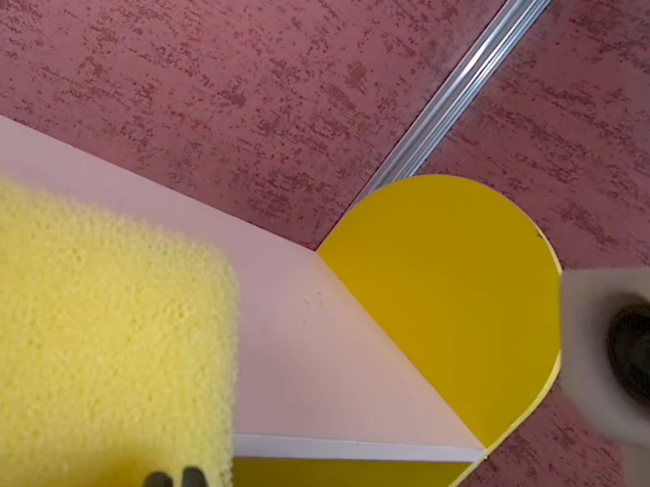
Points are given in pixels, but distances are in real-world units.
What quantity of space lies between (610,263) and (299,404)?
0.61 m

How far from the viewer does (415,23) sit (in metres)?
0.77

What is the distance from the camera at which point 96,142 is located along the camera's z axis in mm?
548

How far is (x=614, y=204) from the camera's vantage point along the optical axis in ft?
2.62

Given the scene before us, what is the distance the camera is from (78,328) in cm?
9.7

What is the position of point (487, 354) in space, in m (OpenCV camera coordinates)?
(0.108, 0.071, 0.464)

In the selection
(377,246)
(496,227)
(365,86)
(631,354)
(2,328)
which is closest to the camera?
(2,328)

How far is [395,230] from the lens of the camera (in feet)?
1.71

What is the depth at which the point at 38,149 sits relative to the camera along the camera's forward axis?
0.951 ft

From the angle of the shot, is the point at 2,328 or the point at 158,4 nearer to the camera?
the point at 2,328

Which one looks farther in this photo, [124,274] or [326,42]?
[326,42]

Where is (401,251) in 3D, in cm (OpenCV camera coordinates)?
(5.8, 0.4, 51.5)

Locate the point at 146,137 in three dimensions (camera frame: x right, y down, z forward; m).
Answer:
(-0.195, -0.107, 0.587)

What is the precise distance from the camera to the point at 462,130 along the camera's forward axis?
35.79 inches

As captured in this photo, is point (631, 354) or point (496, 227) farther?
point (496, 227)

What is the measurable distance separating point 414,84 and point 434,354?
46.9 cm

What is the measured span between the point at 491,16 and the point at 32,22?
659mm

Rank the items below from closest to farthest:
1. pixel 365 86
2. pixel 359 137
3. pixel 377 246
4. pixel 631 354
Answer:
pixel 631 354
pixel 377 246
pixel 365 86
pixel 359 137

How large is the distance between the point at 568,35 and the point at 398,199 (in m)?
0.48

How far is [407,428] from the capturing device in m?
0.37

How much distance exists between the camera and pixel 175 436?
10.5cm

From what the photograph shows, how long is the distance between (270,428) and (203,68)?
42.3 cm
